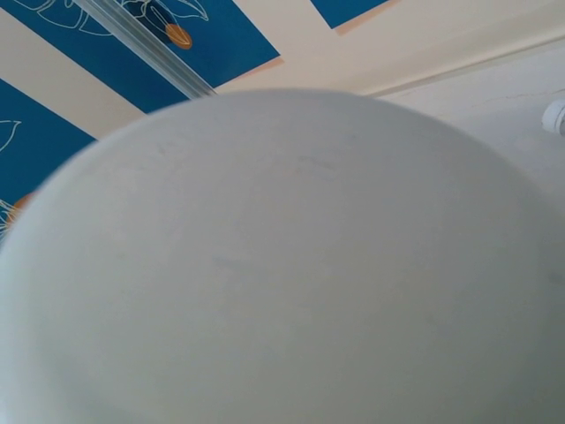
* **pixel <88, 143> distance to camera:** 68.5 centimeters.
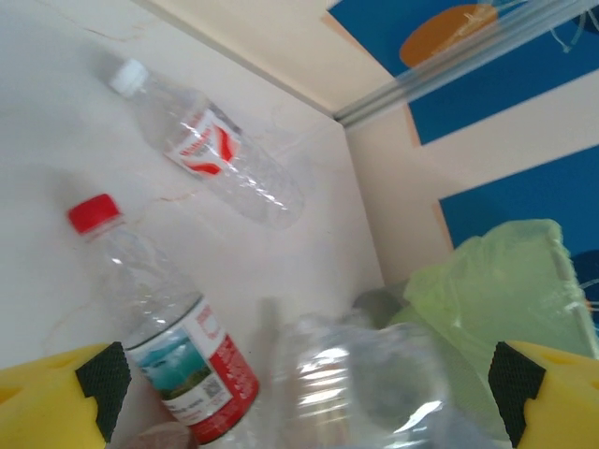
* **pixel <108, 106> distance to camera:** 33.0 centimeters.
